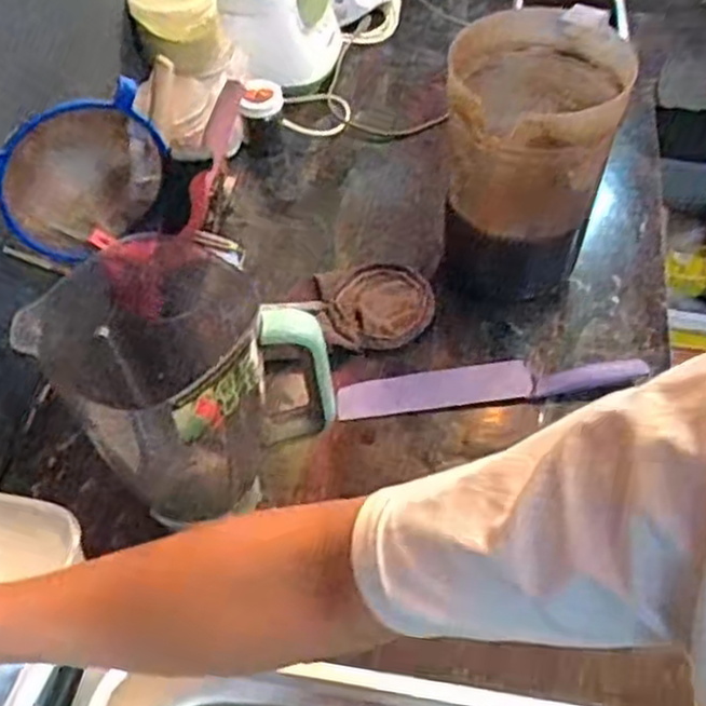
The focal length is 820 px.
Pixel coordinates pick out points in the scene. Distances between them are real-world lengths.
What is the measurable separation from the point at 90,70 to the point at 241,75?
7.57 inches

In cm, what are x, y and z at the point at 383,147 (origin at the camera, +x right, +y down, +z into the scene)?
(3.9, -26.2, 104.0)

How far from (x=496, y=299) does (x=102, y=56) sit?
48.3cm

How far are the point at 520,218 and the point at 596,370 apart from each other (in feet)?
0.53

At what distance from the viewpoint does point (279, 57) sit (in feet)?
3.38

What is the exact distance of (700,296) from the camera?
5.324 feet

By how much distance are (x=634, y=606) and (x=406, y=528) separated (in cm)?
10.1

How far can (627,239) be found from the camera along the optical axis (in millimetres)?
917

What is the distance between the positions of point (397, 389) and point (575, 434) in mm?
490

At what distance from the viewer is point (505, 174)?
69.3cm

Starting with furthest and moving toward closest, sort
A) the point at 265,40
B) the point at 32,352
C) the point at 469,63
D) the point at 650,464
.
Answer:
the point at 265,40
the point at 469,63
the point at 32,352
the point at 650,464

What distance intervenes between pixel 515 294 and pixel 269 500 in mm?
338

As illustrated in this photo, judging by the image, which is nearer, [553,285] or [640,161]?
[553,285]

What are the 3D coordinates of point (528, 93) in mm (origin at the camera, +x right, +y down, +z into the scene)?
(173, -256, 804)

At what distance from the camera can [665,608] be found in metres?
0.31

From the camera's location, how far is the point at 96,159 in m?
0.69

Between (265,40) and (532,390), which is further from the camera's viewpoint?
(265,40)

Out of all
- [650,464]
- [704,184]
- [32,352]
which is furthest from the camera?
[704,184]

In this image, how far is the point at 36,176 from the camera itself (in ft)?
2.19

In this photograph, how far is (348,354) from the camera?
810mm

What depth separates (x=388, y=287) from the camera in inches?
33.55

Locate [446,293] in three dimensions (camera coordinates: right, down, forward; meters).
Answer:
(0.097, -0.062, 0.846)

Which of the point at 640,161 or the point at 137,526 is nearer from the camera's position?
the point at 137,526
